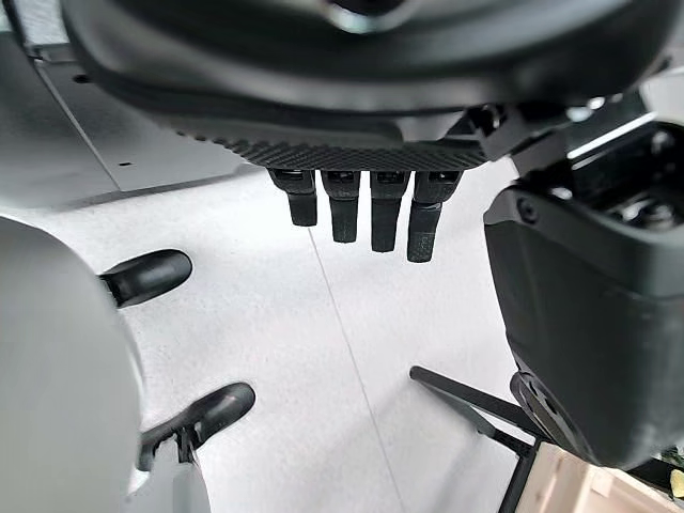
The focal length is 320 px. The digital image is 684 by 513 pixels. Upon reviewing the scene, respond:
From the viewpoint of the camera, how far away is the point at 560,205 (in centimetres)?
5.6

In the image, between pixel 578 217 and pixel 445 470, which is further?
pixel 445 470

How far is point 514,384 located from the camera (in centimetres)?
9.9

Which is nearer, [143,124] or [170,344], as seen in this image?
[143,124]

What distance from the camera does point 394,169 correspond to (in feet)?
0.312

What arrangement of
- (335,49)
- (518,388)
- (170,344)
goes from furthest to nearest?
(170,344)
(518,388)
(335,49)

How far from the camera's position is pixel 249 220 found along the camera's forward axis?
23.03 inches

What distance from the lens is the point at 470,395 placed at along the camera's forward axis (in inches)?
23.89

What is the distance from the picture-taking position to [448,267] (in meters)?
0.800

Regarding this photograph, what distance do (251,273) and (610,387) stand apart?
57.5 centimetres

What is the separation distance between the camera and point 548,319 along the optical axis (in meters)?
0.069

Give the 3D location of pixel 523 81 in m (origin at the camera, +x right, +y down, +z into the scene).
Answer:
(0.025, -0.028, 0.048)

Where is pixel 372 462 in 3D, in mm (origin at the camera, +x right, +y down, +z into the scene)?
(30, 409, 685)

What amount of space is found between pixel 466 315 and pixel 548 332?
2.612ft

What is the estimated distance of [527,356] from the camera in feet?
0.270

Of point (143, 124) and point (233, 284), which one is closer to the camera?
point (143, 124)

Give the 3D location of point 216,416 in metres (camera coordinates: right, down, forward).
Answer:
(-0.227, 0.236, 0.519)

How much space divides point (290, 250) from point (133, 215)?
0.827ft

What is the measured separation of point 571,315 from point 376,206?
102 millimetres

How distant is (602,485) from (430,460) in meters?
0.464

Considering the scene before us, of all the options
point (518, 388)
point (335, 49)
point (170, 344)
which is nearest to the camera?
point (335, 49)

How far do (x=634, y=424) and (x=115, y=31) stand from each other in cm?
10.8

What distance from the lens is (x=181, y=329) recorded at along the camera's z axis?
0.532m
